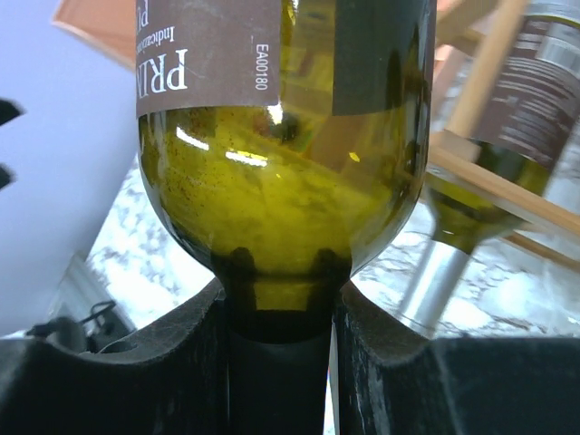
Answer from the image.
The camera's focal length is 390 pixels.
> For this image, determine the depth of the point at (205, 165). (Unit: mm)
approx. 87 millimeters
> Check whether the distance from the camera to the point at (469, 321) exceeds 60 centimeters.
nope
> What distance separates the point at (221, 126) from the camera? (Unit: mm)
approx. 84 millimeters
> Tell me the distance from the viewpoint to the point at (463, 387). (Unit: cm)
approx. 3.3 centimeters
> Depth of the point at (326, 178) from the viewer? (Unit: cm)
approx. 8.6 centimeters
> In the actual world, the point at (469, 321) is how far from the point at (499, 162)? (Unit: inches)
approx. 8.1 inches
